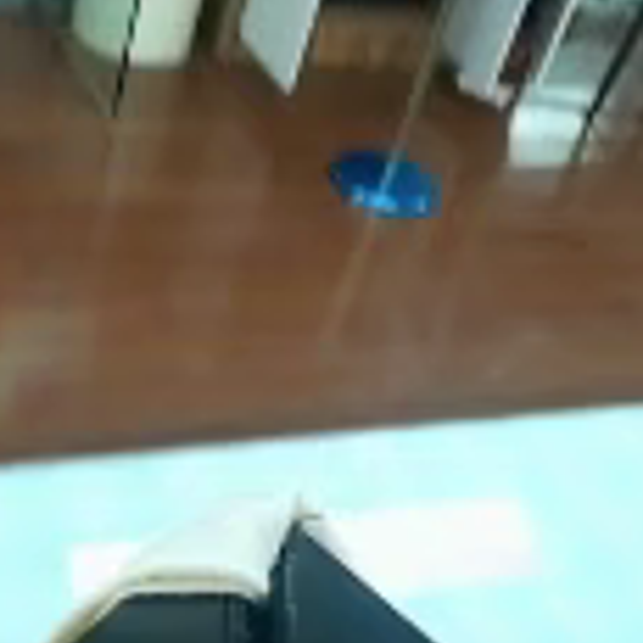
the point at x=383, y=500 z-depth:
96.8 cm.
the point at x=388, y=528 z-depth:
94.7 cm.
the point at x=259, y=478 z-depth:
95.0 cm.
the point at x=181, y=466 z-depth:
93.7 cm.
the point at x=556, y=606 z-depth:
93.2 cm.
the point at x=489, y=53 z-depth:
242.6 cm.
